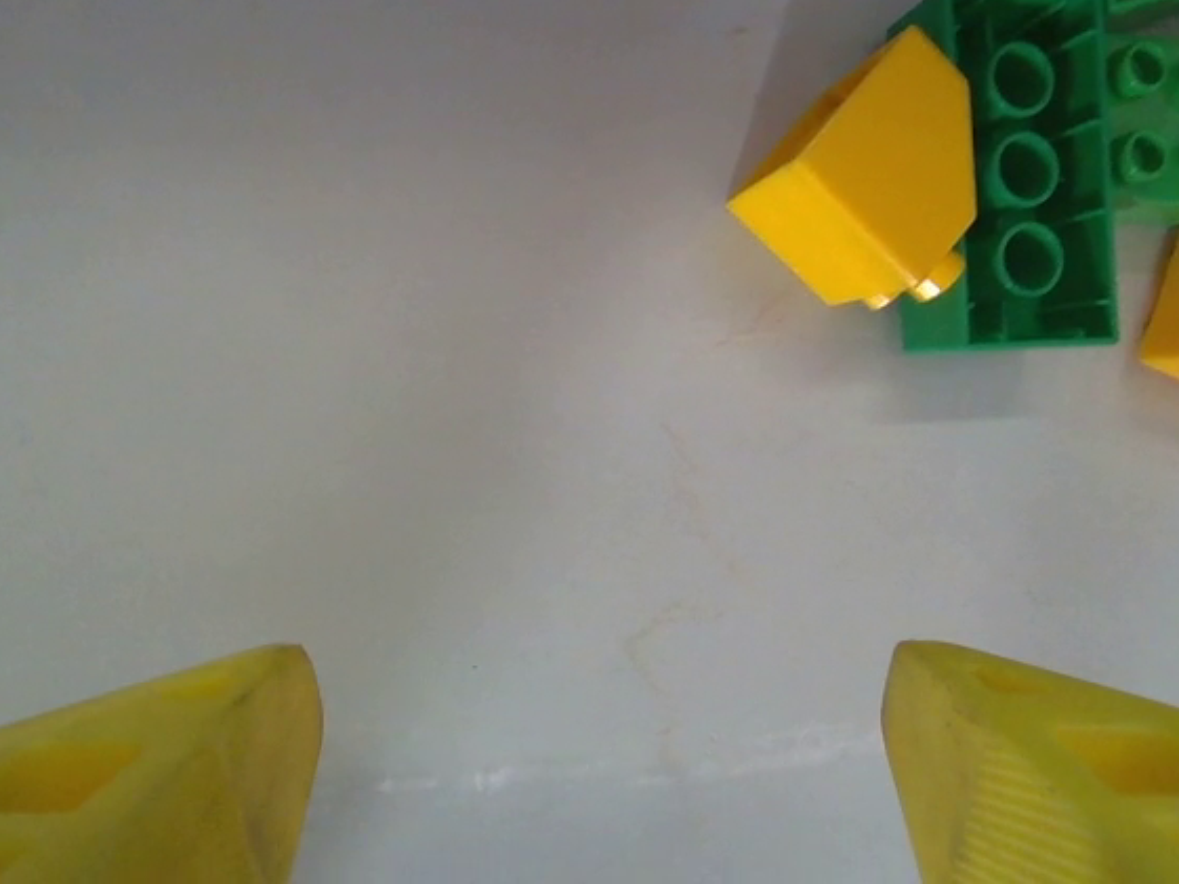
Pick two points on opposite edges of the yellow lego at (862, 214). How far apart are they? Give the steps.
Actual size ~ 4.1 cm
Endpoints: (798, 279), (969, 108)
Apparent size = sqrt((969 - 798)**2 + (279 - 108)**2) = 242 px
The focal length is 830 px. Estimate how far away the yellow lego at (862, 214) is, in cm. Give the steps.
Distance from the camera = focal length * actual size / apparent size = 830 * 4.1 / 242 = 14.1 cm
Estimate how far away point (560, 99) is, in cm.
15.2
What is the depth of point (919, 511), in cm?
16.4
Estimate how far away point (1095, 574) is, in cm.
17.1
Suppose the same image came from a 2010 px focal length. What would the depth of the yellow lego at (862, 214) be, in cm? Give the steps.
Distance from the camera = focal length * actual size / apparent size = 2010 * 4.1 / 242 = 34.1 cm
